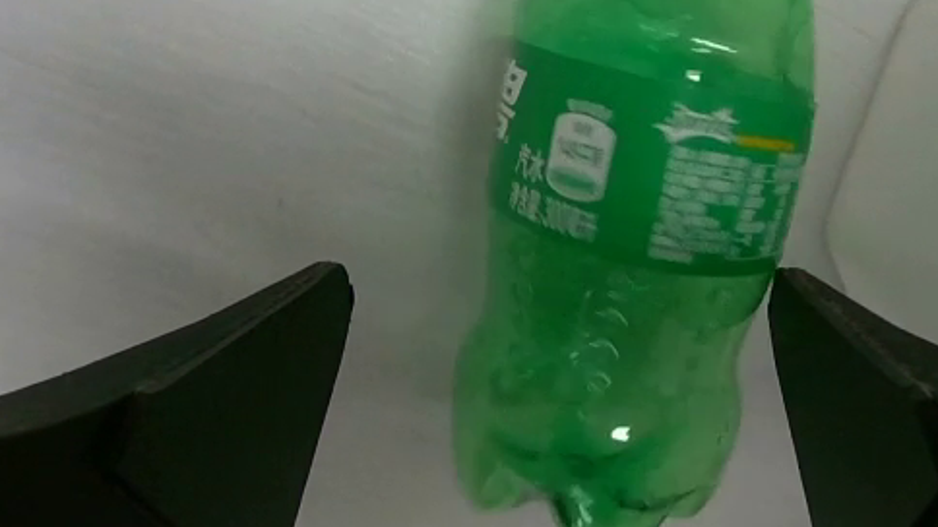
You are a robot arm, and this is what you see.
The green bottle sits 44 millimeters from the gripper's fingertips.
